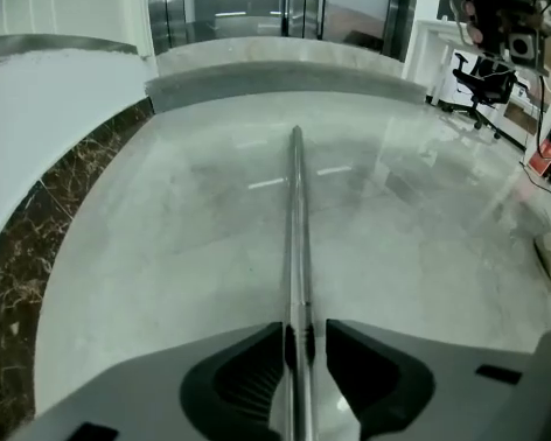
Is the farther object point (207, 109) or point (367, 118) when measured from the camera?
point (207, 109)

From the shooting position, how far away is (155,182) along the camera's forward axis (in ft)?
1.053

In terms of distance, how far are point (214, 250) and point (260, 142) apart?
28.3 centimetres

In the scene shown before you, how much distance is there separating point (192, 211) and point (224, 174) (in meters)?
0.096

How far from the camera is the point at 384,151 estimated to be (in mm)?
366

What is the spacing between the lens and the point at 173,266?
0.199 meters

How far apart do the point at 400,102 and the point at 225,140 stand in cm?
121.1

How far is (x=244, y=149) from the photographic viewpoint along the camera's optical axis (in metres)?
0.375

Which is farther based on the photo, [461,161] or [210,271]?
[461,161]

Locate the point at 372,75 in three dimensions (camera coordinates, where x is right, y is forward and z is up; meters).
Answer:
(0.534, 0.785, 0.882)

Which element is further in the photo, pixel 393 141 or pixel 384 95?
pixel 384 95

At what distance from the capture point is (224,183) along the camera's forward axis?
11.69 inches

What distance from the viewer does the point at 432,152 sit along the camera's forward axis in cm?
38.4

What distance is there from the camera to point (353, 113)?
55.8 cm

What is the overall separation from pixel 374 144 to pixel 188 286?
0.486m

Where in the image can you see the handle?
(295,205)

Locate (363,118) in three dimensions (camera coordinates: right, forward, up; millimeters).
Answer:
(298, 531, 371)

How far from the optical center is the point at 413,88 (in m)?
0.848
